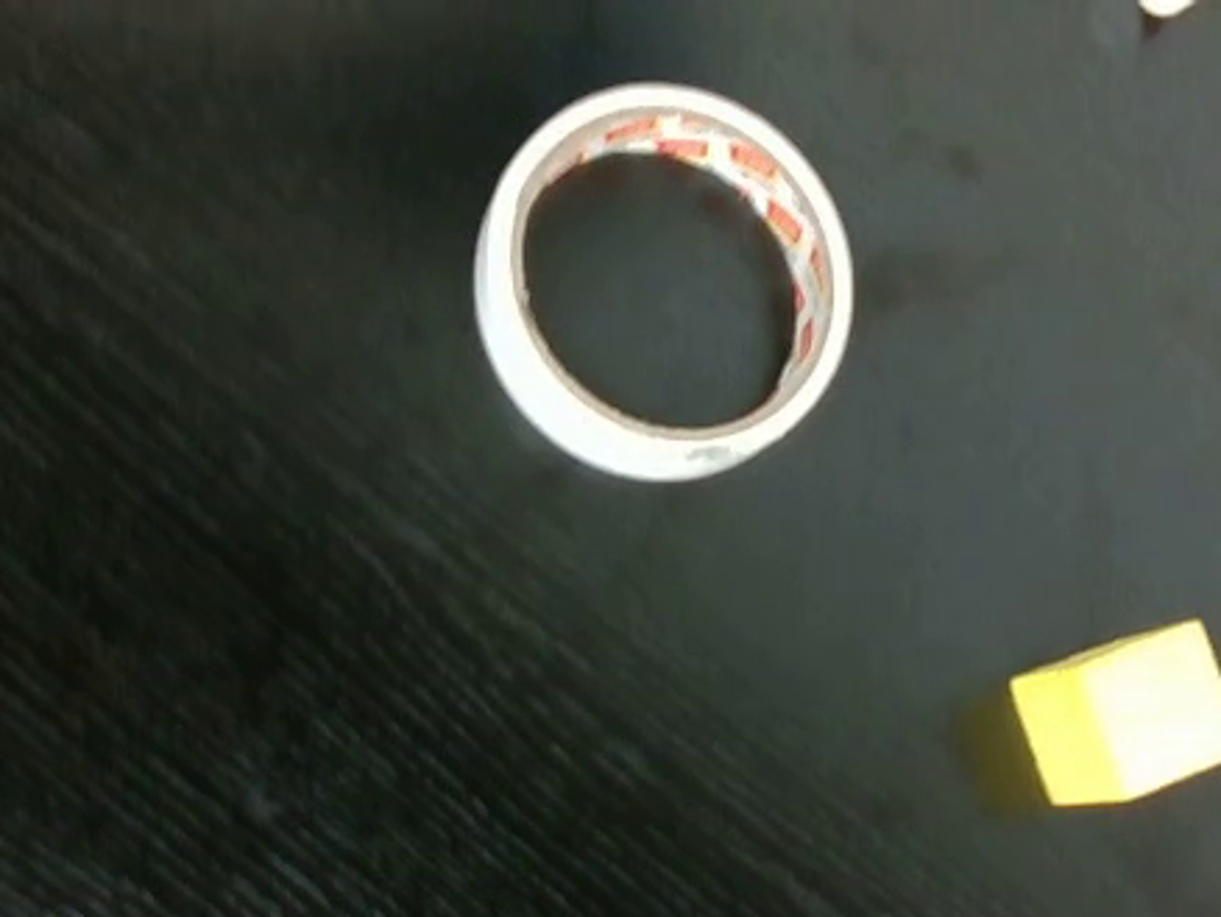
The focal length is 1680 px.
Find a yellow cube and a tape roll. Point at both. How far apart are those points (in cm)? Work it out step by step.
Yellow cube: at (1124, 712), depth ~ 41.7 cm
Tape roll: at (664, 277), depth ~ 43.2 cm
Gap in the image plane ~ 15.8 cm
Depth gap = 43.2 - 41.7 = 1.5 cm
Straight-line distance = sqrt(gap in the image plane**2 + depth gap**2) = sqrt(15.8**2 + 1.5**2) = 15.9 cm
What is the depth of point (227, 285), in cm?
40.0
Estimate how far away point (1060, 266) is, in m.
0.466
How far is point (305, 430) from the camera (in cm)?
40.2
